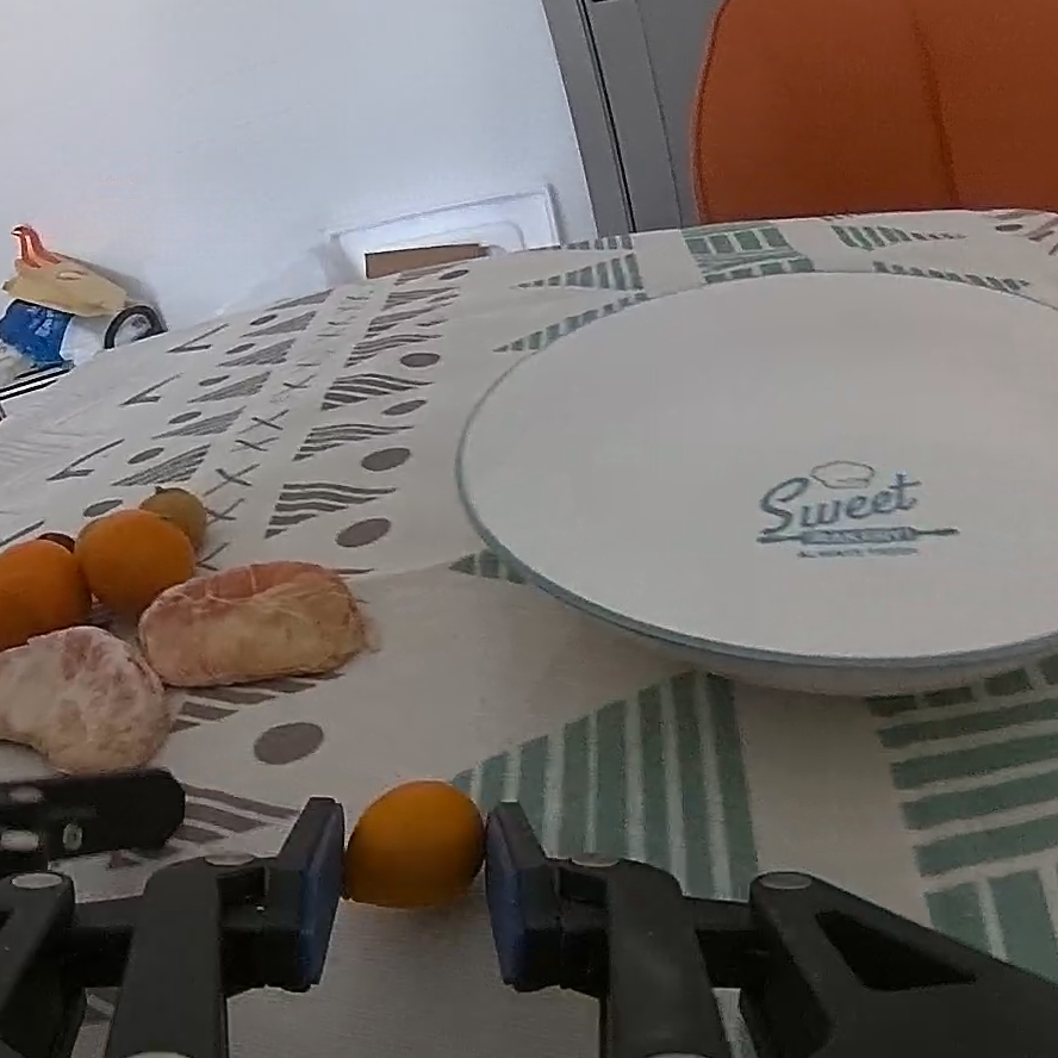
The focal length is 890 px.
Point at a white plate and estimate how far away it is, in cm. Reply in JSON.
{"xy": [802, 479], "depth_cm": 24.2}
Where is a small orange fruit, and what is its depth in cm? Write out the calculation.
Location: (411, 851)
Edge pixels: (413, 782), (413, 907)
Apparent span = 907 - 782 = 125 px
Physical span ≈ 2.0 cm
Distance from the camera = focal length × physical span / apparent span = 890 × 2.0 / 125 = 14.2 cm
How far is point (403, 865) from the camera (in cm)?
13.5
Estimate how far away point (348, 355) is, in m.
0.43
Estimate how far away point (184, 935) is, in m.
0.08
